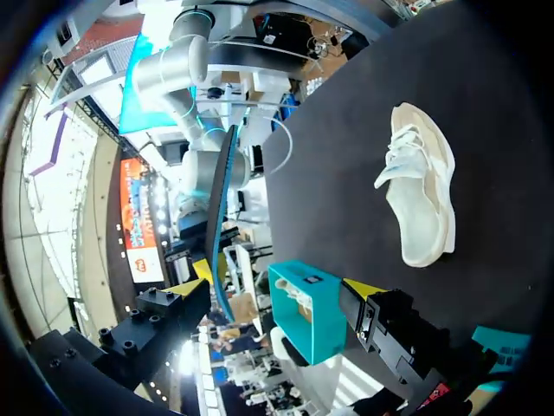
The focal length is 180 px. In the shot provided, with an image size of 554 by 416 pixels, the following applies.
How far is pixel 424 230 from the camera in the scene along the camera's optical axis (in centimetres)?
21.3

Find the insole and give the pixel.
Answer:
(223,209)

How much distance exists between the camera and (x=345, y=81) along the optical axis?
39.5 cm

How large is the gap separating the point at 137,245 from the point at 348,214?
689.6 cm

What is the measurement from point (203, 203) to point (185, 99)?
29.1 cm

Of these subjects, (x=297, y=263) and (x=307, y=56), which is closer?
(x=297, y=263)

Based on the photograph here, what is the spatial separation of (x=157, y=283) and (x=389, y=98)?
24.379 ft

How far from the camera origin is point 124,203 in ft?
15.659

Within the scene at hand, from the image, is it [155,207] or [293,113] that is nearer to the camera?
[293,113]

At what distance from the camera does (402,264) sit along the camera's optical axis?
0.324m

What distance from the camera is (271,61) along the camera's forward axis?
1510mm

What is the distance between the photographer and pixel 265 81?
5.370 feet

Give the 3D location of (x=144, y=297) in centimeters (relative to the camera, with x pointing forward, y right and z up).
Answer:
(6.1, -5.9, -3.9)

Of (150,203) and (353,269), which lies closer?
(353,269)

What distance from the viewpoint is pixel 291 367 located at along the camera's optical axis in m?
3.314

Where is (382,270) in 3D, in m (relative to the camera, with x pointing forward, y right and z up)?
(0.381, 0.264, -0.144)

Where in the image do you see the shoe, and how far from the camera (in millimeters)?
(420, 196), 221 millimeters

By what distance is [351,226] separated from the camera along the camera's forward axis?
48.1 cm

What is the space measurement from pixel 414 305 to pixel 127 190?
23.463 ft
